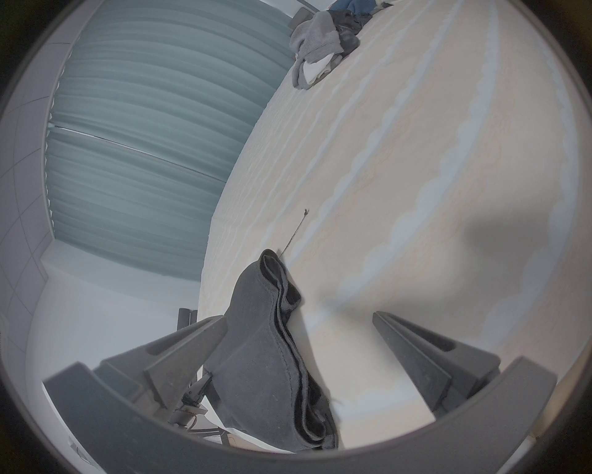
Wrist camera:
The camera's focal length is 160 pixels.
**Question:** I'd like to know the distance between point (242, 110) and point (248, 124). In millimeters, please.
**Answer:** 135

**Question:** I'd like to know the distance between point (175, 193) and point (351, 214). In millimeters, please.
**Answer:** 1814

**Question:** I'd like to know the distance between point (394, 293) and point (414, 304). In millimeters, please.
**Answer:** 14

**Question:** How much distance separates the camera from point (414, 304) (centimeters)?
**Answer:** 7.4

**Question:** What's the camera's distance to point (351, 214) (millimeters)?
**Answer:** 130

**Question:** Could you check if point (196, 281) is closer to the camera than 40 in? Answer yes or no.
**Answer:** No

